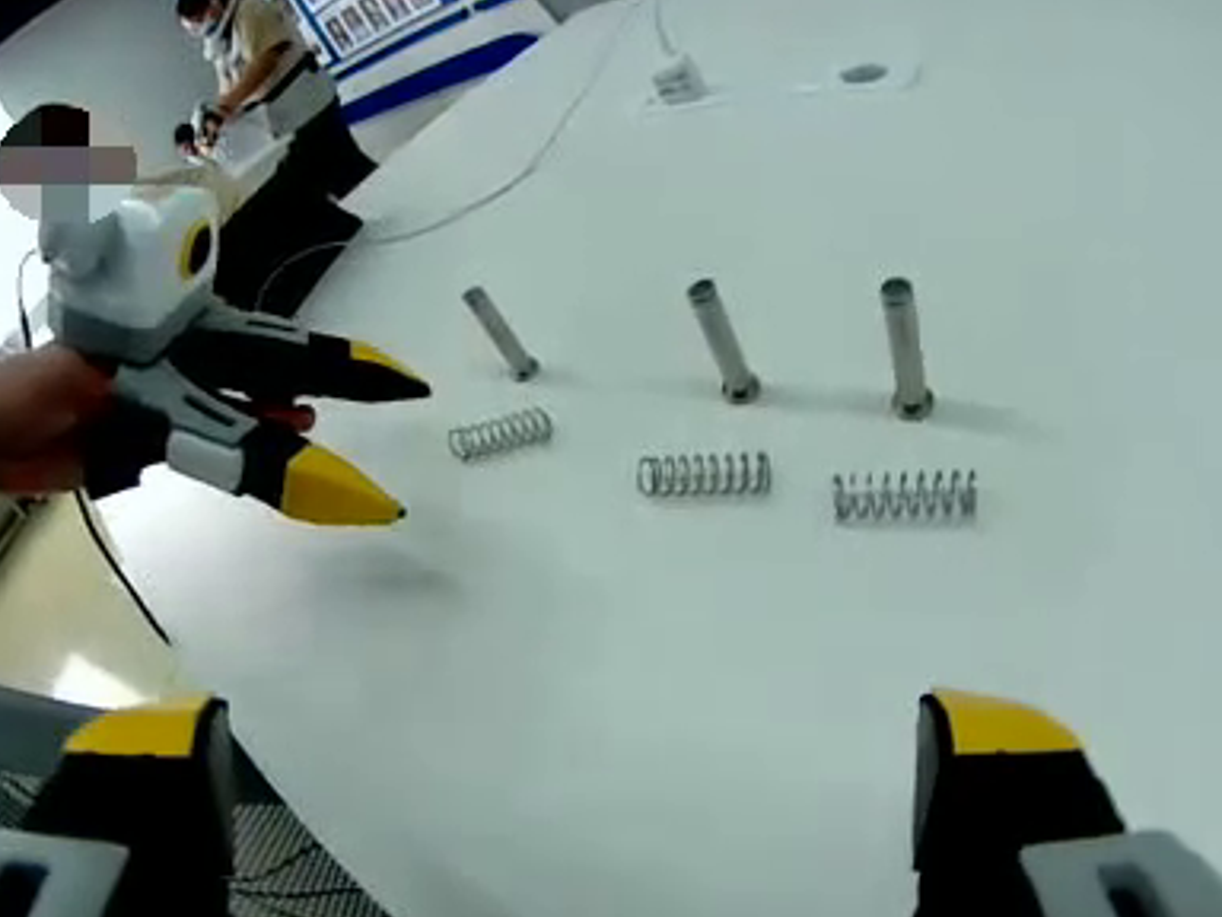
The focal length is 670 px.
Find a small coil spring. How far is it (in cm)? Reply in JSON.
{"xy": [695, 476], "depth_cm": 25.6}
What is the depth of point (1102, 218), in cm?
24.6
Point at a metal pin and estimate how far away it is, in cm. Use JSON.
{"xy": [736, 380], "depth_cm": 27.4}
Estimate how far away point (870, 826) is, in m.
0.142
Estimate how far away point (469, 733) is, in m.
0.220
